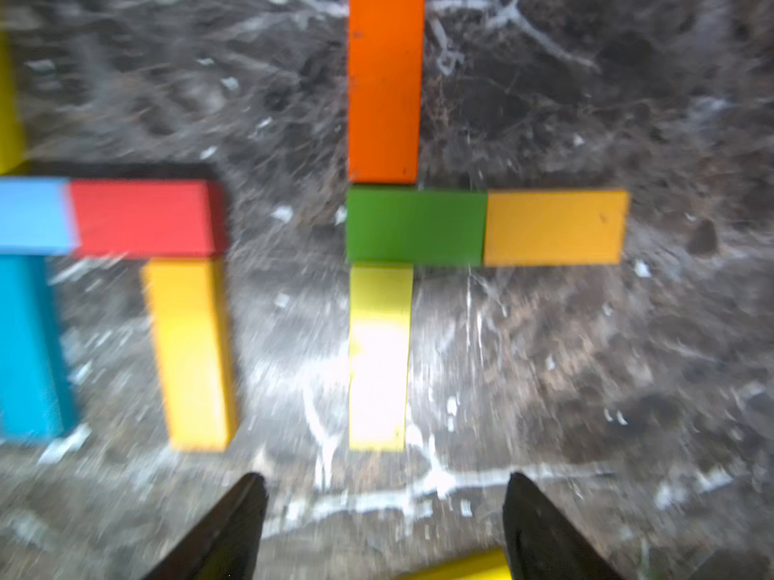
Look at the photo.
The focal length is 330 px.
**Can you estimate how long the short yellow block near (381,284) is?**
9.1 cm.

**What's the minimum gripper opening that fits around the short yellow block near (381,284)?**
2.8 cm.

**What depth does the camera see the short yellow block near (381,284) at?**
15.0 cm.

